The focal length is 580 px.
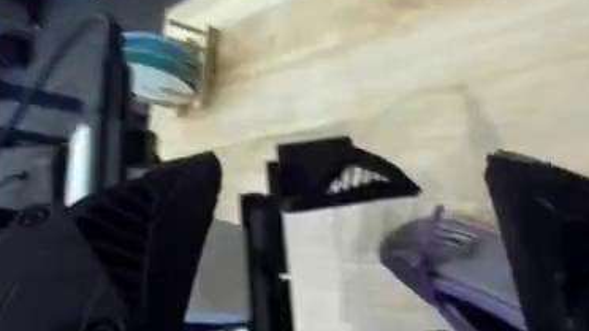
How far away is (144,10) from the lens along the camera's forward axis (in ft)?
11.845

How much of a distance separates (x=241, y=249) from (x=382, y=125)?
0.245 m

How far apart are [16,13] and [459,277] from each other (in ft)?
19.064

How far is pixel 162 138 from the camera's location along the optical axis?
3.077ft

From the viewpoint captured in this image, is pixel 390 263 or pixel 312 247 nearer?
pixel 390 263

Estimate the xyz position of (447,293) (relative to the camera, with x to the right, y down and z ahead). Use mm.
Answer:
(94, 78, 353)

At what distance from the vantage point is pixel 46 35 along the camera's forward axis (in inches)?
209.69

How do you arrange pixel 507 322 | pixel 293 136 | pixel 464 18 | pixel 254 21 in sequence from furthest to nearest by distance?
pixel 254 21 → pixel 293 136 → pixel 464 18 → pixel 507 322

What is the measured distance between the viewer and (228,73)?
81.2cm

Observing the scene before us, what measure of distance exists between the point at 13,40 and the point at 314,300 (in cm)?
565.6

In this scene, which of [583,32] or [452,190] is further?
[452,190]

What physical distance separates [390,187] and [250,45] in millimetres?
438

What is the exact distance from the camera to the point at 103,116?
0.272 m

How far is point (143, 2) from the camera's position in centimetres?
366.9

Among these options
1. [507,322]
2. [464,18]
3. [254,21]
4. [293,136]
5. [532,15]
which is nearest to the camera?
[507,322]

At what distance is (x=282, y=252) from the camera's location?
0.358m

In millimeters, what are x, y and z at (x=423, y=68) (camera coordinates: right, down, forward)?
(120, -90, 527)

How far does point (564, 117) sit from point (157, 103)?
629 mm

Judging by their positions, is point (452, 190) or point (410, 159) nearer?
point (452, 190)

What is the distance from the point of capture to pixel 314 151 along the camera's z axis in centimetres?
39.1

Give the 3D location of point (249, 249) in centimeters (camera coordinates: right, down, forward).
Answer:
(-2.6, 5.0, 35.7)

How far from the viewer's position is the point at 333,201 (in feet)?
1.308
